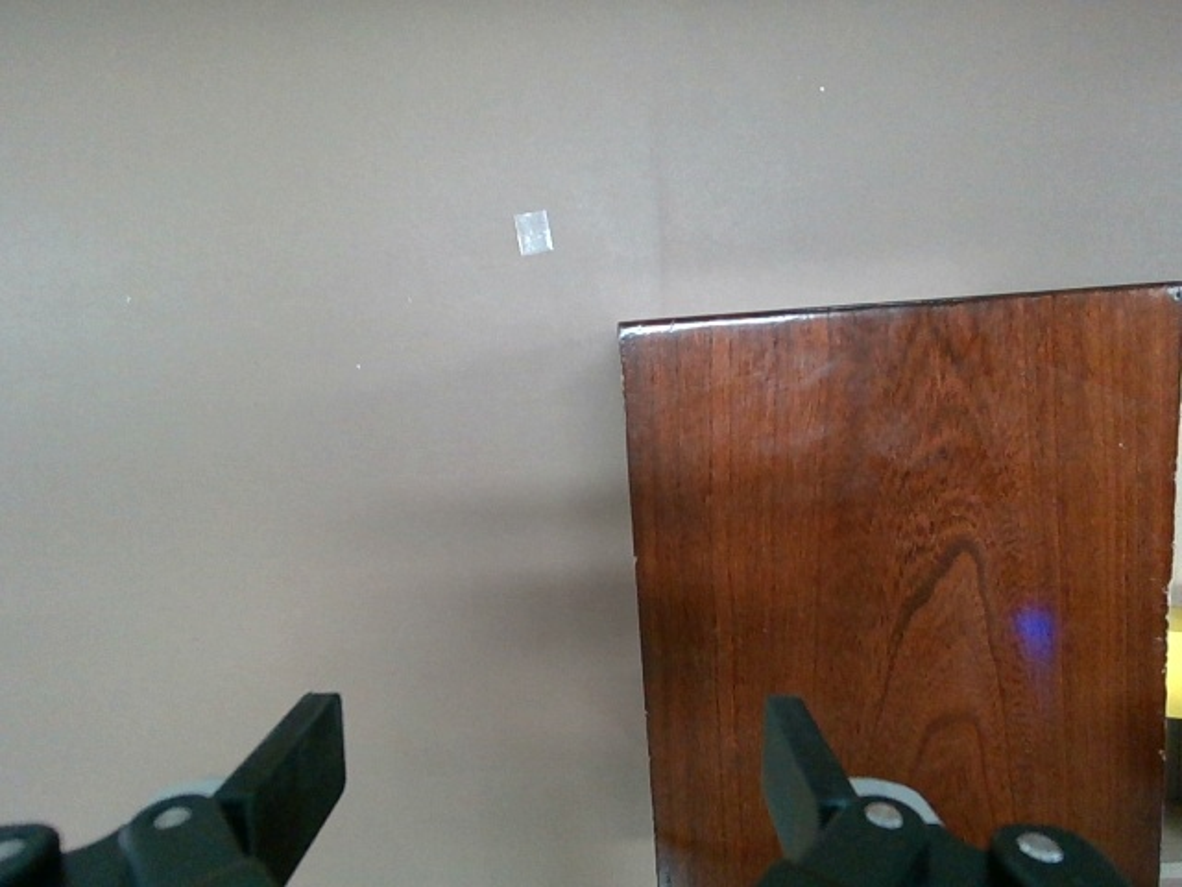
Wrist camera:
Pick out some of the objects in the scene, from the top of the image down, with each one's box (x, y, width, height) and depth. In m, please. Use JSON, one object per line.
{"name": "clear tape piece", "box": [515, 209, 39, 48], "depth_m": 0.528}
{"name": "brown wooden panel", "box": [621, 286, 559, 601], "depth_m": 0.341}

